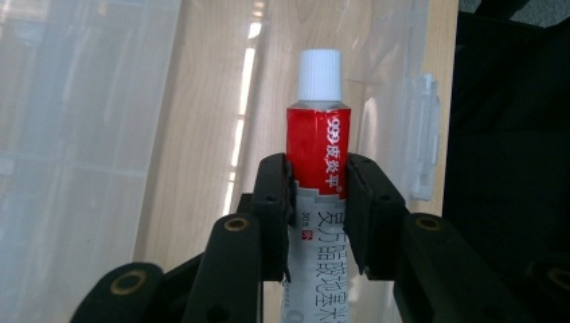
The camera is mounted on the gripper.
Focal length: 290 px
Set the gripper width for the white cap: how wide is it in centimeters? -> 1.4 cm
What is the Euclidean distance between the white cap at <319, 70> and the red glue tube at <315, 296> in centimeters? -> 7.9 cm
